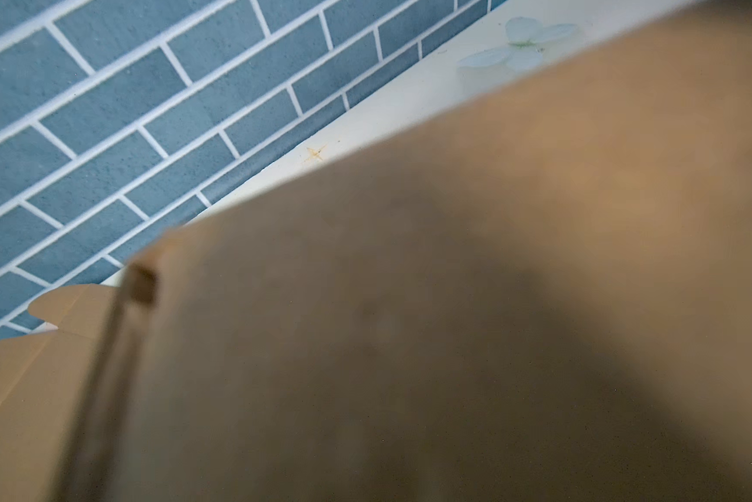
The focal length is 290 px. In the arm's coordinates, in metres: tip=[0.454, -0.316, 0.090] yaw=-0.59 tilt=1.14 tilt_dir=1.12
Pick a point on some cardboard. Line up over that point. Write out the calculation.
Cardboard: pixel (12, 405)
Where the gripper would land: (389, 461)
Error right in the image ≈ -0.338 m
Error up in the image ≈ 0.052 m
Image right, in the arm's axes = (cos(yaw), sin(yaw)) = (cos(-0.59), sin(-0.59)) = (0.831, -0.556)
Image up, in the arm's axes = (-sin(yaw), cos(yaw)) = (0.556, 0.831)
Move = error right · image right + error up · image up = -0.338 · (0.831, -0.556) + 0.052 · (0.556, 0.831) = (-0.252, 0.231) m
Goal = tip + move = (0.454, -0.316) + (-0.252, 0.231) = (0.202, -0.085) m
Length of the move = √((-0.252)² + 0.231²) = 0.342 m
Already lined up (within 0.02 m)? 0.342 ≥ 0.02, so no
